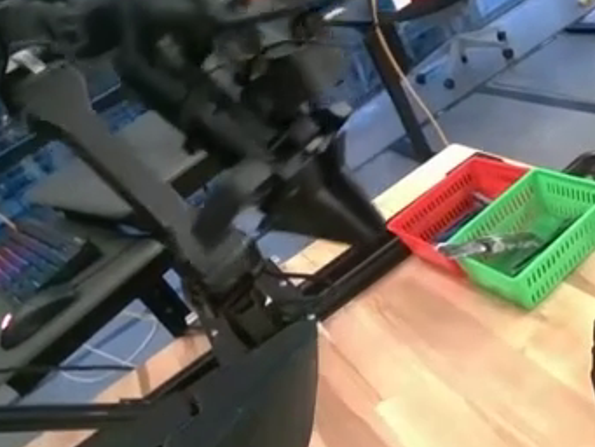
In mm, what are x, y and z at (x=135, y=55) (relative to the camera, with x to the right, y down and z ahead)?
(-100, -107, 388)

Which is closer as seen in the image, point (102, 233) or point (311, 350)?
point (311, 350)

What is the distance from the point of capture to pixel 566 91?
273.4 cm

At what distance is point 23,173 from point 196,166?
299.0cm

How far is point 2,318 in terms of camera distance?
105.9 centimetres

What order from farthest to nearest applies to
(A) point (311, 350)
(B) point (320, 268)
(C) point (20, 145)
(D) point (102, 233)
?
(C) point (20, 145) → (D) point (102, 233) → (B) point (320, 268) → (A) point (311, 350)

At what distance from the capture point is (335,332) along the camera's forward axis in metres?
0.660

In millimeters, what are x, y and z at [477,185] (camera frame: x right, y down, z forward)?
(235, -49, 710)

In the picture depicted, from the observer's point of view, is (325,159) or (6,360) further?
(6,360)

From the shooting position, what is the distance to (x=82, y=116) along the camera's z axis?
625mm

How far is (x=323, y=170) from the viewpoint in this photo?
16.73 inches

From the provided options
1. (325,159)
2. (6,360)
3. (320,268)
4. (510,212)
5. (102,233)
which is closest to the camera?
(325,159)

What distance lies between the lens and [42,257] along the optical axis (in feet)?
3.818

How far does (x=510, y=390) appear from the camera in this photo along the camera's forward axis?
0.460 metres

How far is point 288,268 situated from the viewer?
0.840 metres

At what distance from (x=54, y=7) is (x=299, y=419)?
38.9 cm

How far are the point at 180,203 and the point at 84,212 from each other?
63.5cm

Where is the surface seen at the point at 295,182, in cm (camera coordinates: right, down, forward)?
(0.1, -2.7, 38.1)

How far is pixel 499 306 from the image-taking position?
1.803 feet

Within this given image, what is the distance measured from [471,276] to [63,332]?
25.15 inches

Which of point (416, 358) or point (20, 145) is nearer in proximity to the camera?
point (416, 358)

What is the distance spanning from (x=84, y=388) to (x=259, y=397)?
2.849 feet

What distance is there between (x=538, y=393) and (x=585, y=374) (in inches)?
1.68
